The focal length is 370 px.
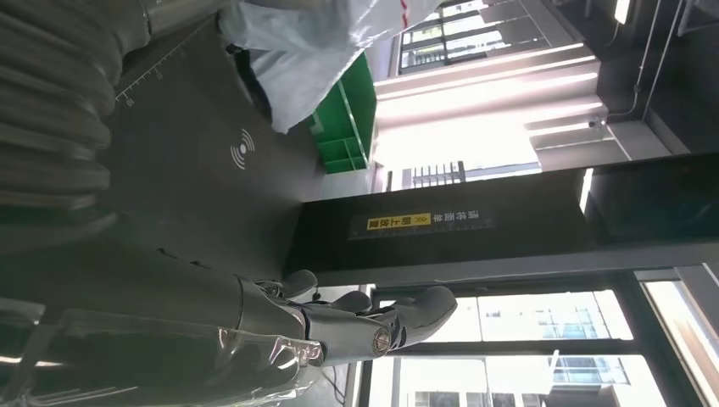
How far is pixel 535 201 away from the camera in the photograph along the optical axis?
45.9 cm

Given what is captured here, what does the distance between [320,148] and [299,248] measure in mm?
237

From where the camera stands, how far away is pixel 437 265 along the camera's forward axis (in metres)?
0.45

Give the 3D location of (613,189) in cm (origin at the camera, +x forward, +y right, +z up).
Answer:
(43.7, 30.8, 2.3)

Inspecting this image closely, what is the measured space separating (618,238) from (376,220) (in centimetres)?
28.9

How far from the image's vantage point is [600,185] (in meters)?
0.45

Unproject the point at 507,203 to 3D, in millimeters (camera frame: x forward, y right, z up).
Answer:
(469, 192, 6)

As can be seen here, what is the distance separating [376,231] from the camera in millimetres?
504

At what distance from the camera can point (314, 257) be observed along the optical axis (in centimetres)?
50.5

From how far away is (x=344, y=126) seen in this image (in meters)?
0.65

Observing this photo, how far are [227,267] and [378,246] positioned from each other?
193 mm

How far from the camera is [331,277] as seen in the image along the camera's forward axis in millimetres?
488

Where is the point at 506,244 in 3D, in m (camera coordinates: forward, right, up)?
(0.433, 0.176, -0.043)

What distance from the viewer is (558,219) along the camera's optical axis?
43.5 centimetres

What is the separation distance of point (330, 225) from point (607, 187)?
0.36m

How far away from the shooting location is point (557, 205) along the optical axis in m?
0.45

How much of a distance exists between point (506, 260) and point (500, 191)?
0.10m

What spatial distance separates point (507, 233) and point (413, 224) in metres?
0.12

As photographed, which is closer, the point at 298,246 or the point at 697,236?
the point at 697,236
